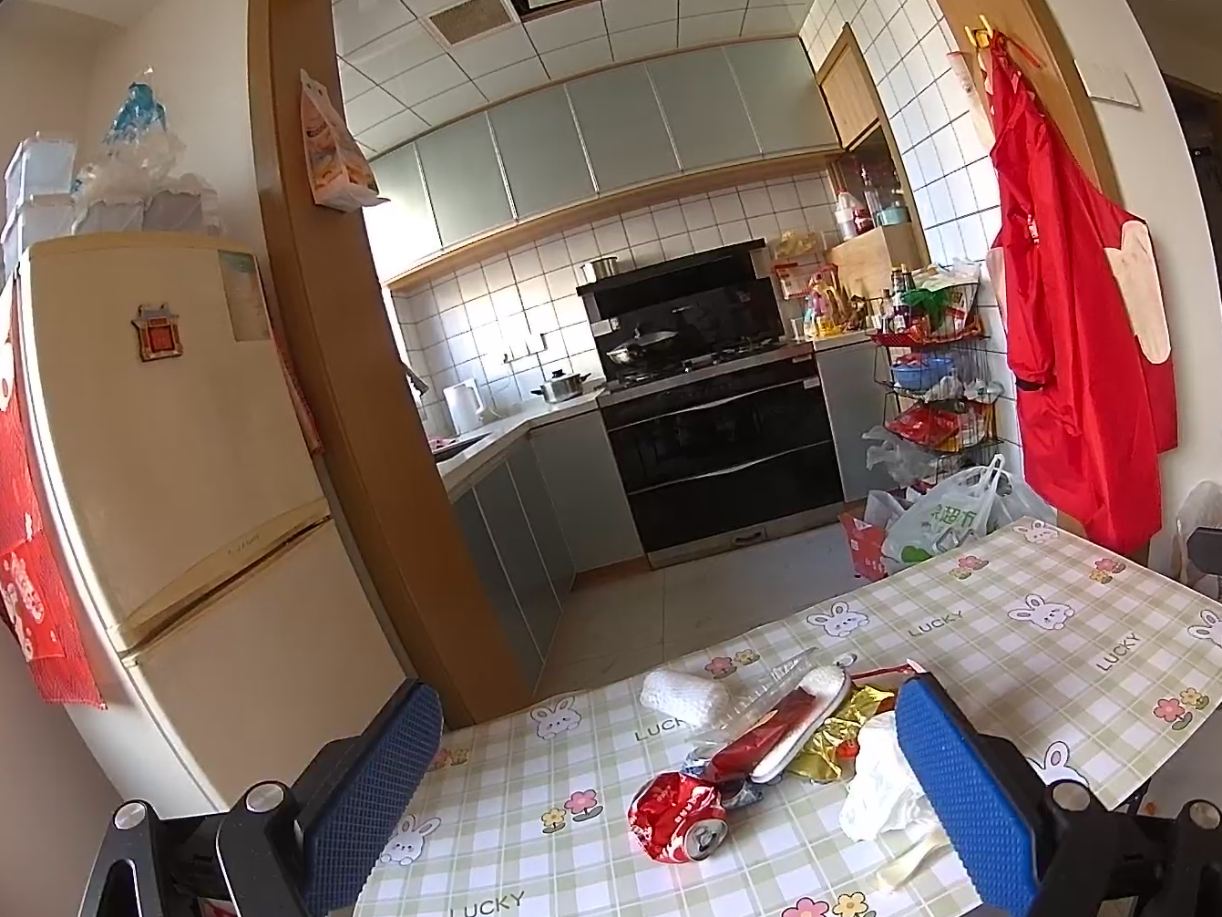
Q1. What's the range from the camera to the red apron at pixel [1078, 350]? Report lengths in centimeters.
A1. 79.9 cm from the camera.

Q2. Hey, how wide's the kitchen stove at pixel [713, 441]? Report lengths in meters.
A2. That'd be about 0.898 m.

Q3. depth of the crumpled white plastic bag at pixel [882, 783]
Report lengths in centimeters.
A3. Its depth is about 42.2 cm.

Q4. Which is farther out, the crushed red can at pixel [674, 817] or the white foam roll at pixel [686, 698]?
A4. The more distant is the white foam roll.

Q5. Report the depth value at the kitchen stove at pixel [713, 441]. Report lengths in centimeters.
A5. Roughly 231.8 cm from the viewpoint.

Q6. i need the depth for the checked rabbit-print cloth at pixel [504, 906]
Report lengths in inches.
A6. 18.8 in or so.

